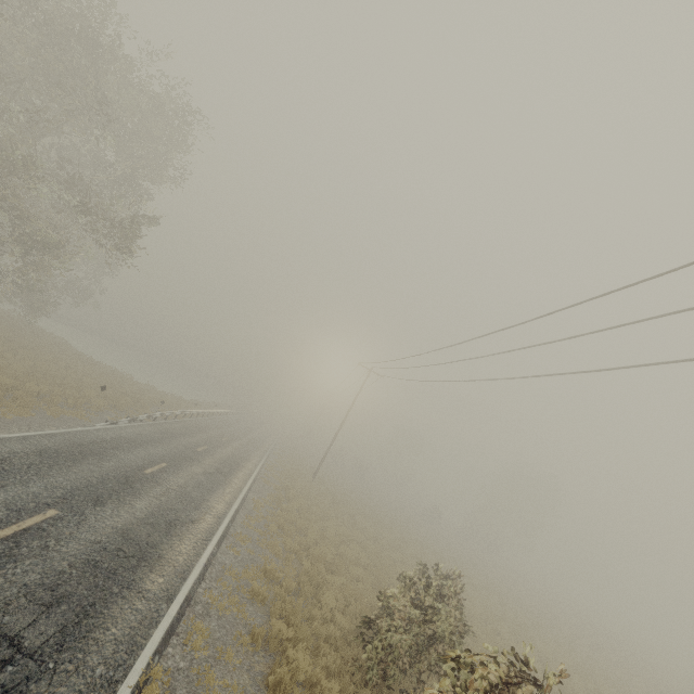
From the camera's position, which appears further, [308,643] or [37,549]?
[308,643]

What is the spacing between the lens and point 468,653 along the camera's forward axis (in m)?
5.73

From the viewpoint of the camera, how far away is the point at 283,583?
10.6m

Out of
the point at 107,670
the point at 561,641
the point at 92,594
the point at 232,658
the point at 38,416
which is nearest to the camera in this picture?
the point at 107,670

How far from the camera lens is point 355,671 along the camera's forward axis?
8477mm

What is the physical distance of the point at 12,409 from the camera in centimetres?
1323

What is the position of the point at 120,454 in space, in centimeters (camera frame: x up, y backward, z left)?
(-431, -1385, 903)

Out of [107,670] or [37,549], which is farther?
[37,549]

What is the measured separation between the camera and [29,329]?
30844mm

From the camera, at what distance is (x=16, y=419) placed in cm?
1277

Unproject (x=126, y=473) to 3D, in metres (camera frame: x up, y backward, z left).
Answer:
(-4.53, -12.43, 7.90)

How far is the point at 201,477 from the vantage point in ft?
53.5

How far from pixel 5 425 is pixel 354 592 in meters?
13.6

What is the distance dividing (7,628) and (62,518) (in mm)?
3445

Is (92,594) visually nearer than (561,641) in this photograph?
Yes

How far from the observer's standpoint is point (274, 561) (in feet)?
41.3

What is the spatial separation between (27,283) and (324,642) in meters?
24.4

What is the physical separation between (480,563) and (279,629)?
112 feet

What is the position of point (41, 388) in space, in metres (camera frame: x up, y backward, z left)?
(-1.95, -16.23, 14.28)

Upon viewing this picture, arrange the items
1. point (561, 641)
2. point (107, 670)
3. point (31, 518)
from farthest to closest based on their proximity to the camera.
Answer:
point (561, 641)
point (31, 518)
point (107, 670)
